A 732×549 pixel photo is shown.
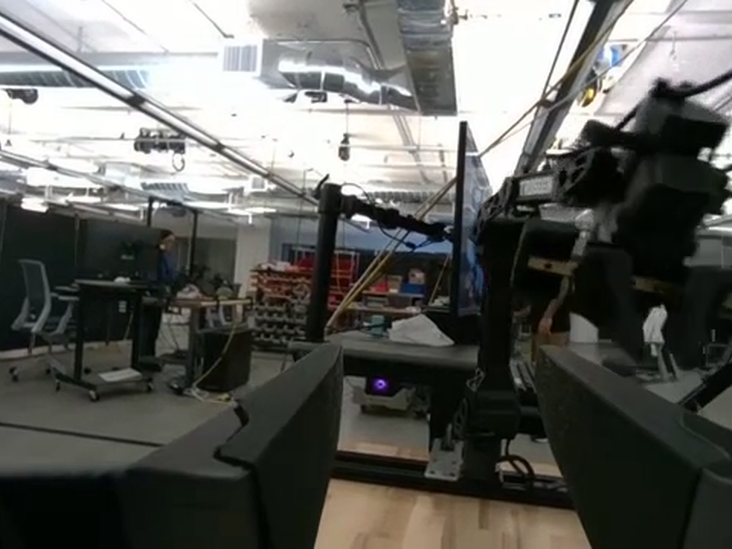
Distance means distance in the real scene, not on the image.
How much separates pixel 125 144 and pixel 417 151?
2921 mm

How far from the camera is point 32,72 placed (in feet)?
12.86

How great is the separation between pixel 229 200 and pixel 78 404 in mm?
2542

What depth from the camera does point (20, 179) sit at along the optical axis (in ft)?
16.46

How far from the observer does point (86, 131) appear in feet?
16.40

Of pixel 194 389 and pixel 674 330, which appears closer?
pixel 674 330

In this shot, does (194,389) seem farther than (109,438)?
Yes

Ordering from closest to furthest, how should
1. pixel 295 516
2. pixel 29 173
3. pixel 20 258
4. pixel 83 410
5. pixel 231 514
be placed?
pixel 231 514 → pixel 295 516 → pixel 83 410 → pixel 20 258 → pixel 29 173

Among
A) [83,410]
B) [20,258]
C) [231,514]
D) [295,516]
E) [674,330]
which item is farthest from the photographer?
[20,258]

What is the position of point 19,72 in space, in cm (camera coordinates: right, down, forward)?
(-264.3, -154.4, 391.9)

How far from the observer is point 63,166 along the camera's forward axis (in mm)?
5109

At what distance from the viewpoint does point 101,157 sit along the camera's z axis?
510.6cm

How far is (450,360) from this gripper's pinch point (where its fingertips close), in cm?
77.3

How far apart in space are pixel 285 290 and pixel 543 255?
4522mm

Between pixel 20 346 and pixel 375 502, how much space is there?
462.2 centimetres

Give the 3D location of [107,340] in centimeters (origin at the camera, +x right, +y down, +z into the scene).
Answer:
(-208.6, 53.8, 410.6)

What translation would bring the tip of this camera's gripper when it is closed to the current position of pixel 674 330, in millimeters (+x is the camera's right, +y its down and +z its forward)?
(193, 18, 212)

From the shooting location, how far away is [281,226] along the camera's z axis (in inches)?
207.35

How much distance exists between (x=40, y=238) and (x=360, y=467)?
4.53m

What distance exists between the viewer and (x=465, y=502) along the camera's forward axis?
0.66 m

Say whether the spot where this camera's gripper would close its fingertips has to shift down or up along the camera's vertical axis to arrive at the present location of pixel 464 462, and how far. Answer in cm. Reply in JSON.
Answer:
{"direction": "down", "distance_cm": 25.7}

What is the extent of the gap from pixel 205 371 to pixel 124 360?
0.80 m

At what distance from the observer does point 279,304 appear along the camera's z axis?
4782 mm

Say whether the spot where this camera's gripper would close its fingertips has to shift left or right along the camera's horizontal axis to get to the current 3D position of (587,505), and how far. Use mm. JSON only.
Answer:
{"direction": "right", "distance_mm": 21}

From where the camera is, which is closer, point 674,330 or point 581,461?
point 581,461

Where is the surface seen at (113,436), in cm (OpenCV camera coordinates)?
(-145.1, 93.8, 291.2)

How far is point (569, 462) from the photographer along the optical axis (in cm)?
8.7
